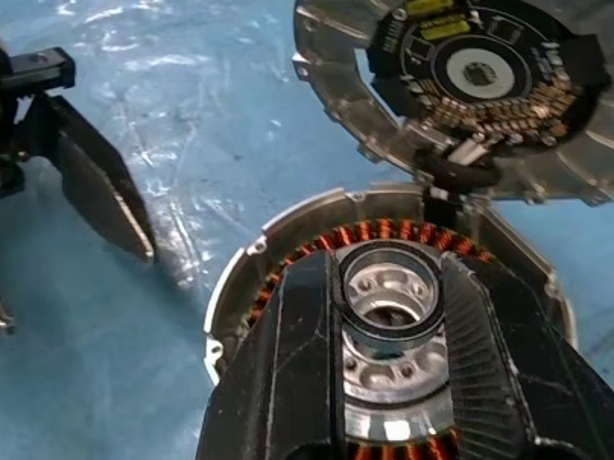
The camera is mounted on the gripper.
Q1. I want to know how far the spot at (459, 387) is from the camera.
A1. 8.4 cm

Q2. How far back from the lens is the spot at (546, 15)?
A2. 12.0 cm

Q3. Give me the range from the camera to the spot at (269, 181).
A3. 24.8 cm

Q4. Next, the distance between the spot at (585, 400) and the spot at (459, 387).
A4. 2.1 cm

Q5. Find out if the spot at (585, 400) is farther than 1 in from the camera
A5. yes

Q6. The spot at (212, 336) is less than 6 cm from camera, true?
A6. no

